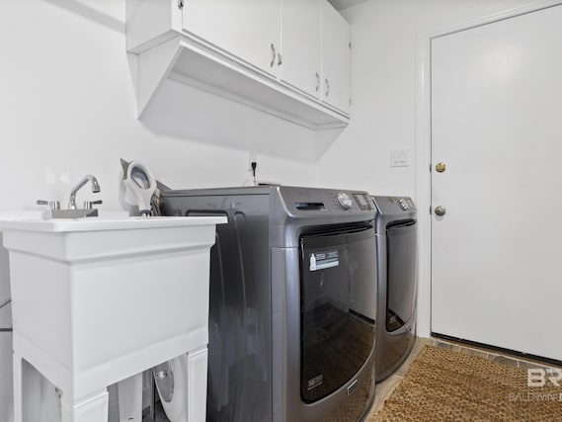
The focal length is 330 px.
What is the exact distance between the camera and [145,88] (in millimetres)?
1435

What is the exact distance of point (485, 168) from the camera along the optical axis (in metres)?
2.01

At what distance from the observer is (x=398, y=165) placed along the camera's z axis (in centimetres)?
231

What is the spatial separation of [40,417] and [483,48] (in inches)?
109

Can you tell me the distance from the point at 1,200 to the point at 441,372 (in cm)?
204

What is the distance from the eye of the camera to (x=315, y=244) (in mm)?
1064

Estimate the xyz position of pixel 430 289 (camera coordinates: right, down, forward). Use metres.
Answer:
(1.01, 0.53, 2.21)

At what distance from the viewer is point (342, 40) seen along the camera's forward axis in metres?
2.37

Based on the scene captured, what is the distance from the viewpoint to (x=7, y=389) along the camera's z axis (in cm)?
112

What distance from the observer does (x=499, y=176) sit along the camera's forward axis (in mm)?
1970

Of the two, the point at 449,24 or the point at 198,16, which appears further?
the point at 449,24

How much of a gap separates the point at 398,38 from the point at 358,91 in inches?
17.2

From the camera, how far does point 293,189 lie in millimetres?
1035

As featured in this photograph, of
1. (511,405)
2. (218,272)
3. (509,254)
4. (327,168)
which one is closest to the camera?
(218,272)

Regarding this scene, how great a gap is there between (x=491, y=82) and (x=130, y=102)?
203cm

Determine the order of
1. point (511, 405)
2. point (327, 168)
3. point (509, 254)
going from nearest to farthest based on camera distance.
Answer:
point (511, 405) → point (509, 254) → point (327, 168)

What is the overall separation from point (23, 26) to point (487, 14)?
92.8 inches

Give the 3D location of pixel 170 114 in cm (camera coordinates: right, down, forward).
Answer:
(-53, -47, 161)

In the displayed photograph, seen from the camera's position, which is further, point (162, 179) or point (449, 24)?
point (449, 24)

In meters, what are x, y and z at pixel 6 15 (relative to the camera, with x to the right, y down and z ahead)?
(-0.89, -0.63, 1.10)

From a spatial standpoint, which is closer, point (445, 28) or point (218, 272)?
point (218, 272)

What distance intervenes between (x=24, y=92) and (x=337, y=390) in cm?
148

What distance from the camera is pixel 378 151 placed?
2398mm
